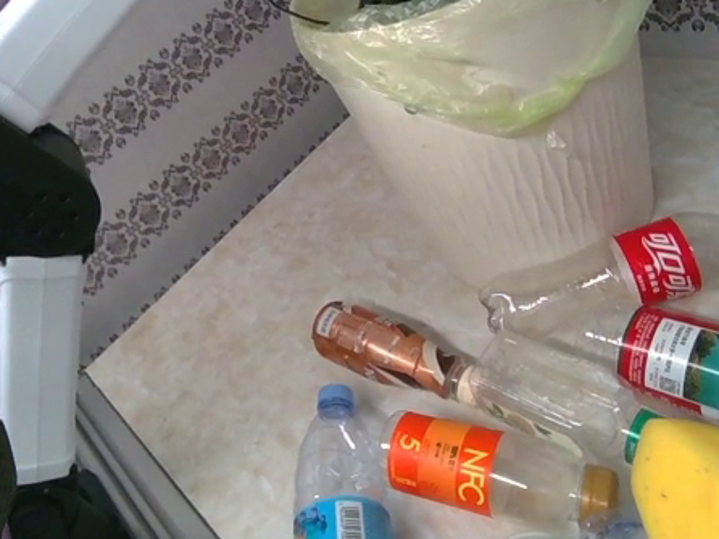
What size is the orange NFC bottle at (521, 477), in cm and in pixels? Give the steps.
Physical size ≈ 15.5 cm
Endpoints: (383, 451), (617, 496)
Apparent size = √((617 - 383)² + (496 - 451)²) = 238 px
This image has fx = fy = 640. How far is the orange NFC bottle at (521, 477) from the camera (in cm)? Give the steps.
Distance from the camera = focal length · physical size / apparent size = 640 · 15.5 / 238 = 41.7 cm
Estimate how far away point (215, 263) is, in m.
0.847
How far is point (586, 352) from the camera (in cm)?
47.1
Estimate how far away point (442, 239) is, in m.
0.585
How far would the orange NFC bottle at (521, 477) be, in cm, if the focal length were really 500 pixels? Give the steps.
Distance from the camera = focal length · physical size / apparent size = 500 · 15.5 / 238 = 32.6 cm
